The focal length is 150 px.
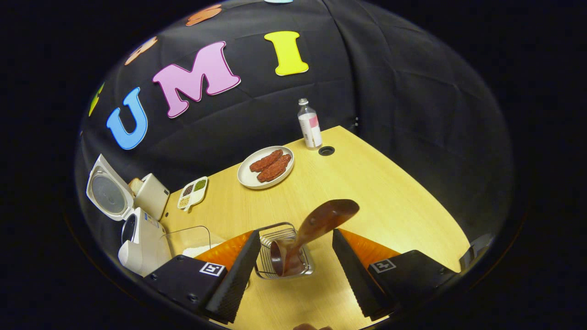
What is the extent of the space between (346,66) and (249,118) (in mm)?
618

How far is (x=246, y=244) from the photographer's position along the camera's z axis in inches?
4.15

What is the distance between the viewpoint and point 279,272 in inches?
5.77

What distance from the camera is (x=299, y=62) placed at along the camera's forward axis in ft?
1.643

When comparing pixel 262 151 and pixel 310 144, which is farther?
pixel 262 151

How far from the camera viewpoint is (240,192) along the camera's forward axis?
43.3cm

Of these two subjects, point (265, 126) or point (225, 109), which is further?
point (265, 126)

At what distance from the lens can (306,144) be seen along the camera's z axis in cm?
54.9

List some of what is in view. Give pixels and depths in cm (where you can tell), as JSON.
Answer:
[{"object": "bench", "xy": [390, 201], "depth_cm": 26.3}, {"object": "wire chopstick holder", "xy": [268, 237]}, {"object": "rice cooker", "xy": [137, 233]}, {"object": "bottle", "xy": [308, 124], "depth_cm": 44.3}, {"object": "wooden spoon", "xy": [316, 224], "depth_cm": 10.3}]

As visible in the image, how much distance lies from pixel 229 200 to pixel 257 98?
1.560 ft

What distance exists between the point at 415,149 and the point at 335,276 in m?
0.722

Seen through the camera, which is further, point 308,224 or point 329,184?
point 329,184

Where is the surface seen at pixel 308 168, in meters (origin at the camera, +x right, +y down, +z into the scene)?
(0.043, 0.000, 0.431)

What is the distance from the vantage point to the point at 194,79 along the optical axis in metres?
0.380

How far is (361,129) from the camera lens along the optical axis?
2.672ft

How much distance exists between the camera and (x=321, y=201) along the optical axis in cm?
32.5

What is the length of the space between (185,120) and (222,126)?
0.184 m

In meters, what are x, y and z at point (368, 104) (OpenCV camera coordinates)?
(0.408, -0.406, 0.659)
